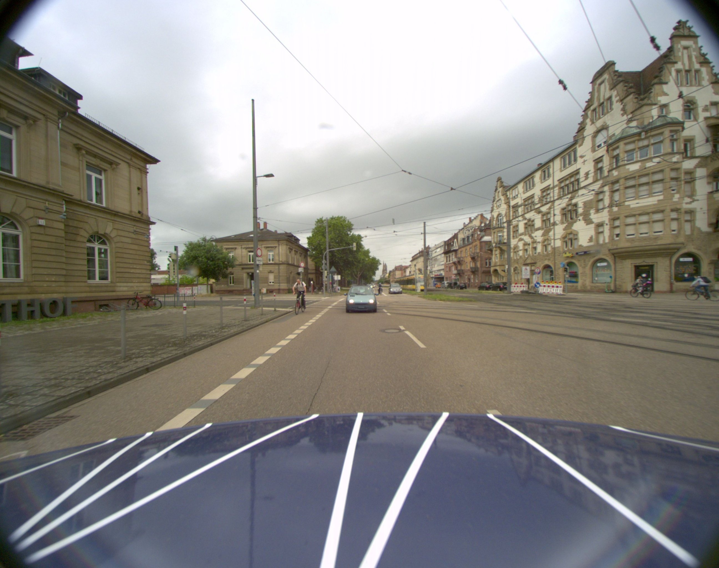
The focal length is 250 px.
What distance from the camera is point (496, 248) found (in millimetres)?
48651

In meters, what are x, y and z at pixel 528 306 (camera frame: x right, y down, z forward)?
(10.49, 1.24, 15.84)

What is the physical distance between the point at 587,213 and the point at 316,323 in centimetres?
3575

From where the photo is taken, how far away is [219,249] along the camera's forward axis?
3905cm

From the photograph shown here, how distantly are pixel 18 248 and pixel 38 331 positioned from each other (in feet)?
16.0

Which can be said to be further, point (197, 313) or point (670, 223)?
point (670, 223)

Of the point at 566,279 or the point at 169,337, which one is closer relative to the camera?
the point at 169,337

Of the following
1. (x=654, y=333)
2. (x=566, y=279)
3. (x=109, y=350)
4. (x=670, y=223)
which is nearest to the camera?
(x=109, y=350)

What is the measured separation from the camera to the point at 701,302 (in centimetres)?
1643

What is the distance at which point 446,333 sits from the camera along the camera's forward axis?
7999 millimetres

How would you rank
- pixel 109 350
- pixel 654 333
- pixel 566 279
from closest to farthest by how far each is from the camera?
pixel 109 350
pixel 654 333
pixel 566 279

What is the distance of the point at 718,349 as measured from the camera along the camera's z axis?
572 centimetres

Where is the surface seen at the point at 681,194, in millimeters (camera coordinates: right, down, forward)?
(29618, -8511, 23303)

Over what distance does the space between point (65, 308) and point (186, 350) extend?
35.0ft

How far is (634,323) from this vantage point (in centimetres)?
910

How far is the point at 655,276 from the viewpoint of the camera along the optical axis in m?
24.0

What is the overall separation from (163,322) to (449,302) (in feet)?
59.0

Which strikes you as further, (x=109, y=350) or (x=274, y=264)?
(x=274, y=264)

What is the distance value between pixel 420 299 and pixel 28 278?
24605mm

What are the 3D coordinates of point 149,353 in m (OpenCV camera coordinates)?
(-5.22, 1.64, 6.21)

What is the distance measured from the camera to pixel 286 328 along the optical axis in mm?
9744

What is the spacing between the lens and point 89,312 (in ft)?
44.2

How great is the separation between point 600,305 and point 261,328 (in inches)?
759
